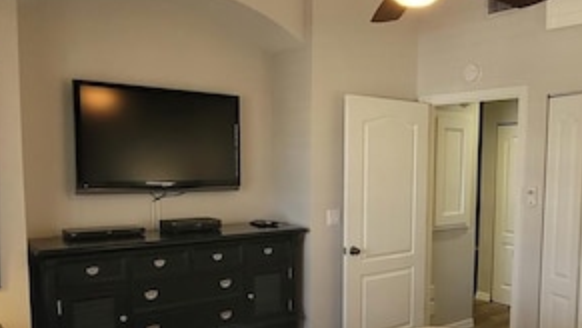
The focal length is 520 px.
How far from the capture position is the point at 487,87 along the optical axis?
372cm

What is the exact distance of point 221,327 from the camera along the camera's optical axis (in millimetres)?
3405

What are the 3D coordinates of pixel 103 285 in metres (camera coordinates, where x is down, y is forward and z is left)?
(0.68, 3.01, 1.02)

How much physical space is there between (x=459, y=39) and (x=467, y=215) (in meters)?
1.69

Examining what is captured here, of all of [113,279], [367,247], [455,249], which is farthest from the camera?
[455,249]

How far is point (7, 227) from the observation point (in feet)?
9.13

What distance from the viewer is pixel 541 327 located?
10.6ft

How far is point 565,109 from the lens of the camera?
316 centimetres

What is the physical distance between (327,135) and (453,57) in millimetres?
1172

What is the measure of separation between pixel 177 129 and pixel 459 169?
8.49ft

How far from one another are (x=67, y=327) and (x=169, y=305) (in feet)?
1.81

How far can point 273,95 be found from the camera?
4.18m

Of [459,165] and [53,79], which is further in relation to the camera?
[459,165]

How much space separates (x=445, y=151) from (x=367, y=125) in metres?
1.21

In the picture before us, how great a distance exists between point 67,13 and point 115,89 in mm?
512

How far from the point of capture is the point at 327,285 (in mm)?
3858

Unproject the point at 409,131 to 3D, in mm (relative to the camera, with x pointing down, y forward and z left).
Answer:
(-248, 4032, -935)

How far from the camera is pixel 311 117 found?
12.4 feet

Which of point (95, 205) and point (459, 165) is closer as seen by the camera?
point (95, 205)

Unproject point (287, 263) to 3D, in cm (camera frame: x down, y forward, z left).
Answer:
(71, 368, 1)

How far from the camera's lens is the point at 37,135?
338 centimetres

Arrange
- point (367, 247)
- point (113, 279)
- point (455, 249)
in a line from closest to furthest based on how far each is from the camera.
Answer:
point (113, 279) → point (367, 247) → point (455, 249)

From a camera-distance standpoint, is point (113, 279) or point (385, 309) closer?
point (113, 279)
